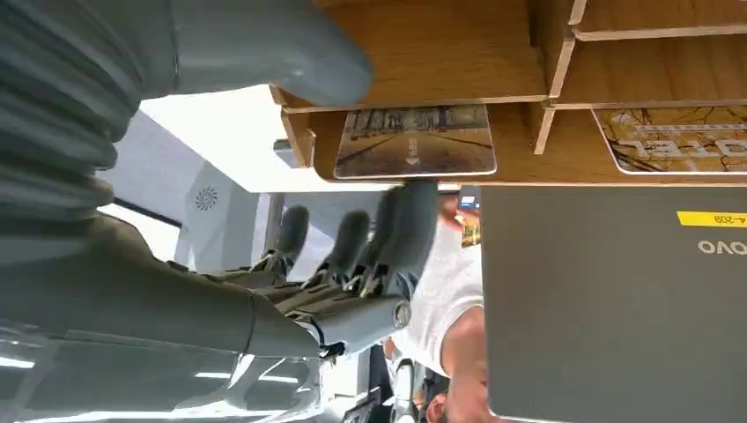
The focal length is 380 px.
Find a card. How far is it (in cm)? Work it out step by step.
Position in the image: (416, 141)
Opposite edges: (340, 145), (492, 138)
Apparent size = √((492 - 340)² + (145 - 138)²) = 152 px
Real size ≈ 5.6 cm
Distance = focal length × real size / apparent size = 380 × 5.6 / 152 = 14.0 cm
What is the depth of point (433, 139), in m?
0.140
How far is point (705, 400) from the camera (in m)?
0.215
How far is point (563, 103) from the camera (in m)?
0.139
